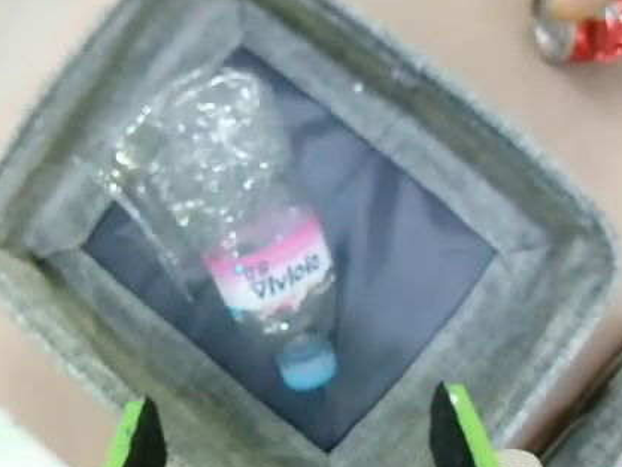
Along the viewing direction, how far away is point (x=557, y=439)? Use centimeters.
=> around 29.8 cm
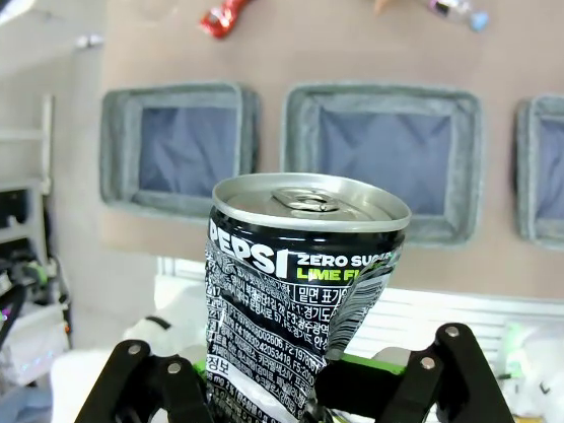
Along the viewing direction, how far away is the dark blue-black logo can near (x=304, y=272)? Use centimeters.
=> around 9.2 cm
